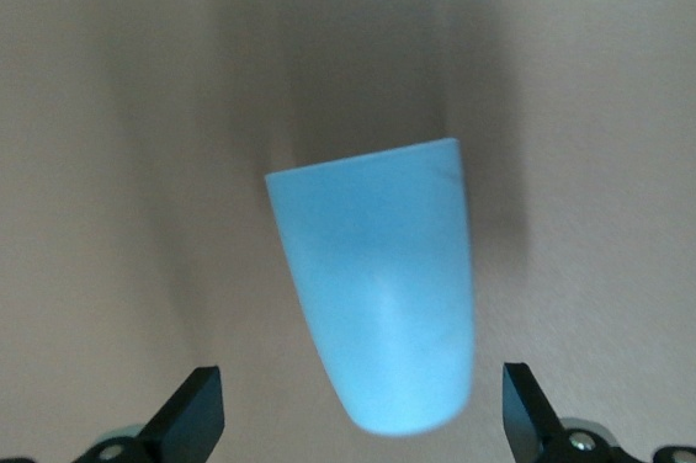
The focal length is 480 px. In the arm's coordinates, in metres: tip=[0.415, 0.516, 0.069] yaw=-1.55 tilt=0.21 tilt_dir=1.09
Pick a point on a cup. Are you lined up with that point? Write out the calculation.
Cup: at (381, 285)
Where the gripper would land: (369, 362)
Offset right in the picture ≈ 0.006 m
Offset up in the picture ≈ 0.030 m
Picture right, in the arm's axes = (cos(yaw), sin(yaw)) = (cos(-1.55), sin(-1.55)) = (0.021, -1.000)
Picture up, in the arm's axes = (-sin(yaw), cos(yaw)) = (1.000, 0.021)
Move = offset right * picture right + offset up * picture up = 0.006 * (0.021, -1.000) + 0.030 * (1.000, 0.021) = (0.030, -0.005) m
Target = tip + move = (0.415, 0.516) + (0.030, -0.005) = (0.445, 0.511) m
Distance to move = sqrt(0.030^2 + (-0.005)^2) = 0.030 m
Lined up (within 0.02 m)? 0.030 >= 0.02, so no
